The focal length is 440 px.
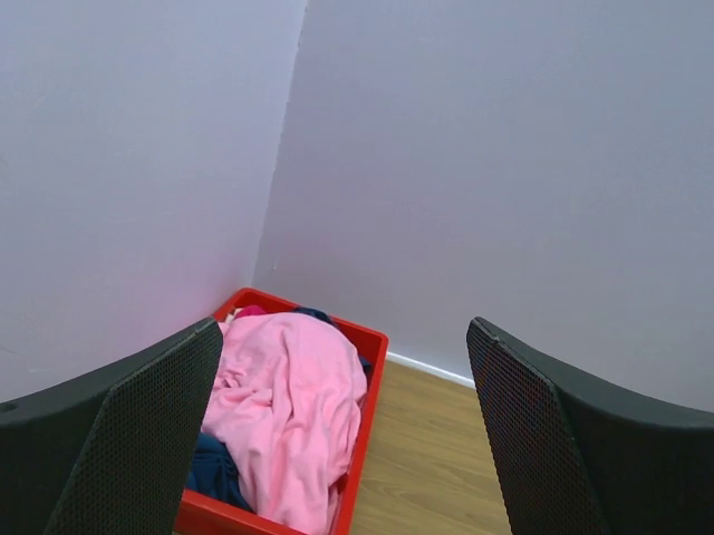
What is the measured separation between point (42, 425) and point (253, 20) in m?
0.599

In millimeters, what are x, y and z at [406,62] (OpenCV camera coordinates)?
(77, -347, 718)

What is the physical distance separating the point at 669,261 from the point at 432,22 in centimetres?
57.8

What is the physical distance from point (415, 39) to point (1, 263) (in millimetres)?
644

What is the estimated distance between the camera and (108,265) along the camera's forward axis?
0.419 m

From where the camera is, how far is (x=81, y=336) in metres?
0.410

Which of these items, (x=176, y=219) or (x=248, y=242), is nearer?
(x=176, y=219)

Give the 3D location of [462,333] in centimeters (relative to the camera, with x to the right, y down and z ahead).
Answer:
(20.5, 12.2, 87.5)

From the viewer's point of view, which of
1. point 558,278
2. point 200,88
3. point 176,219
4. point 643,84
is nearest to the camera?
point 200,88

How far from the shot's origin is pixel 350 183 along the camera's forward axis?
808 mm

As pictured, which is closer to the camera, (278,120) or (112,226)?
(112,226)

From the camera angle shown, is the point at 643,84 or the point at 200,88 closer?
the point at 200,88

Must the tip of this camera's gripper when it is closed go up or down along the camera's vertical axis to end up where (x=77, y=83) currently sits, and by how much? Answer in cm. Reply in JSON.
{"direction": "up", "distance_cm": 15.7}

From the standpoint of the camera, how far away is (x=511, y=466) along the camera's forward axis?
0.355ft

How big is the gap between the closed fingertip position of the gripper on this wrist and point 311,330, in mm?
554

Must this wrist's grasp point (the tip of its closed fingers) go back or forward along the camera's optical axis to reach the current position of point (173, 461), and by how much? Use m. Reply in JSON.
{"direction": "back", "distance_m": 0.037}

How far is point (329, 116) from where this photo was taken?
2.531 ft

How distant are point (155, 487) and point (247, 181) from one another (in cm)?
65.0

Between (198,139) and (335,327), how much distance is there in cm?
40.9

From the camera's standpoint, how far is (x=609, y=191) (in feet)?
2.416

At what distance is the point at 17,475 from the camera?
6.2 cm

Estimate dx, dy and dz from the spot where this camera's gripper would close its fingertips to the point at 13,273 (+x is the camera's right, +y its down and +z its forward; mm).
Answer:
(-245, -18, 164)

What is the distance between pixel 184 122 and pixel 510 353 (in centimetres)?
46.5

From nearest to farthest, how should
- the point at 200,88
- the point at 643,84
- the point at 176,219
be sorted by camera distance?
the point at 200,88 < the point at 176,219 < the point at 643,84

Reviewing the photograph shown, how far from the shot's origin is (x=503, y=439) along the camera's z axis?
0.114 m

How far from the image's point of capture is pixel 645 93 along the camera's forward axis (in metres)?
0.675

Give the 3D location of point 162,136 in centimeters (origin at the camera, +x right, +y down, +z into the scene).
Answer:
(-19.9, -13.8, 43.8)
